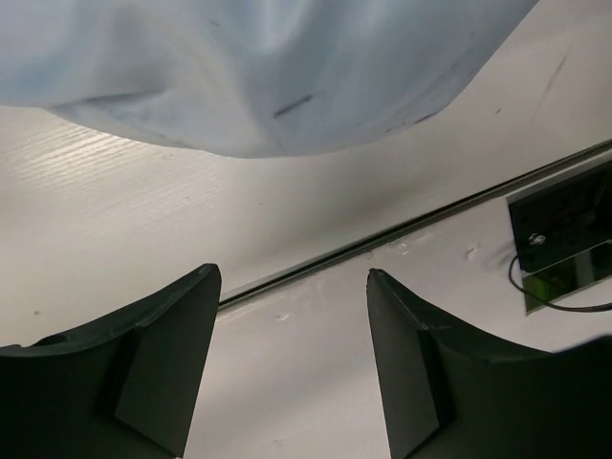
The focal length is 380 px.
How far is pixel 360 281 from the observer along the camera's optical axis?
1.090ft

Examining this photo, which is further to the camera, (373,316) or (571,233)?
(571,233)

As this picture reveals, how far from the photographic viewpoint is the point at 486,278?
351 millimetres

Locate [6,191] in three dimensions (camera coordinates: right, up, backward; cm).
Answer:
(-22.0, 3.0, -27.3)

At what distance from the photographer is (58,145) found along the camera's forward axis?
0.884 ft

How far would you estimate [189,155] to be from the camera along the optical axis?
0.285 metres

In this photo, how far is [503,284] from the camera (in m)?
0.356

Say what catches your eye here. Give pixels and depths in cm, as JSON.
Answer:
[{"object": "black plate", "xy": [564, 224], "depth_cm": 33.7}]

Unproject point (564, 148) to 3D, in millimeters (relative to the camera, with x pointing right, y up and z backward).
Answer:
(227, 74, -326)

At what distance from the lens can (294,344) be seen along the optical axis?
1.118 feet

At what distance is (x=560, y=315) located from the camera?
0.376 m

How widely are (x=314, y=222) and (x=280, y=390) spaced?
16.5 cm

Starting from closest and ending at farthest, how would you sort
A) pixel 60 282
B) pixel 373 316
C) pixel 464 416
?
pixel 464 416 → pixel 373 316 → pixel 60 282

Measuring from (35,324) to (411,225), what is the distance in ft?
1.063

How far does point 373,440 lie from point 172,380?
0.353m

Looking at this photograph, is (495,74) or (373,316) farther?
(495,74)

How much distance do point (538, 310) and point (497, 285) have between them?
58 mm

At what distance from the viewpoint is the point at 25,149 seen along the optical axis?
10.50 inches
